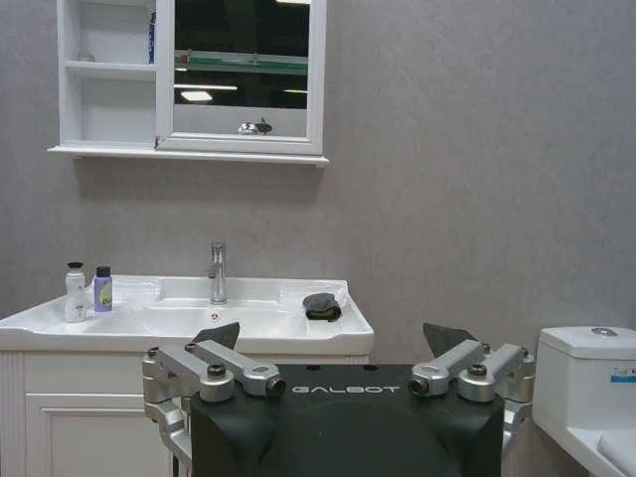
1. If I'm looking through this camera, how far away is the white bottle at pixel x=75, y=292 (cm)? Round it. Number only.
92
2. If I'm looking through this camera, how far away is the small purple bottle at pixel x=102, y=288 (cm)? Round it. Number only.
103
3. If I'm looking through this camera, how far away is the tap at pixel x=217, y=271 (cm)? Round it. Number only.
115
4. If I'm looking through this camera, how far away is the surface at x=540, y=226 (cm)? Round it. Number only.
128
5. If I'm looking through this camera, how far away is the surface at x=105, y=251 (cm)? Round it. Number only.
121
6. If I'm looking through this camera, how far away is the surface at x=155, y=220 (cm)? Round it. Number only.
121
